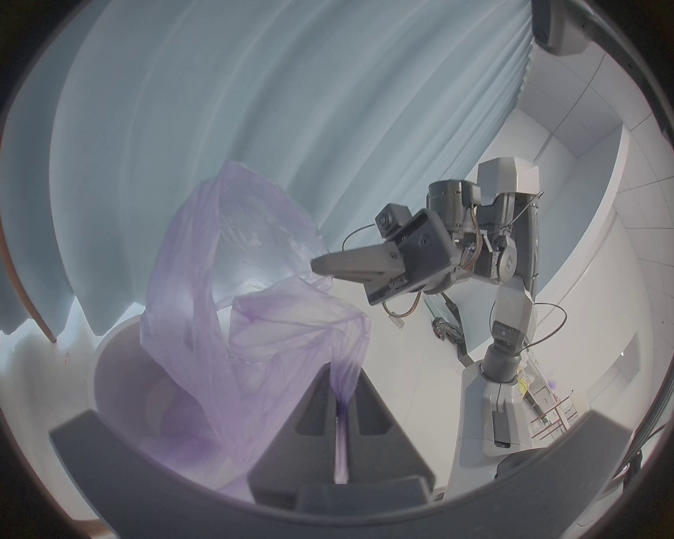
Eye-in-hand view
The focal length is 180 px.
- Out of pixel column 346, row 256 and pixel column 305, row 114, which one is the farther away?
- Looks like pixel column 305, row 114.
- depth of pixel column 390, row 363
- It's about 31.3in away.
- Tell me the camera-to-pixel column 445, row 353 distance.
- About 47.8in from the camera.
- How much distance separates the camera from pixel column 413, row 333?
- About 45.7in from the camera.
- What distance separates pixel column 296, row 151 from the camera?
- It's 11.7in away.
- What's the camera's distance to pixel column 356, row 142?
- I'd say 16.1in.
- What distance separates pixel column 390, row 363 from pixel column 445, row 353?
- Approximately 29.3in.
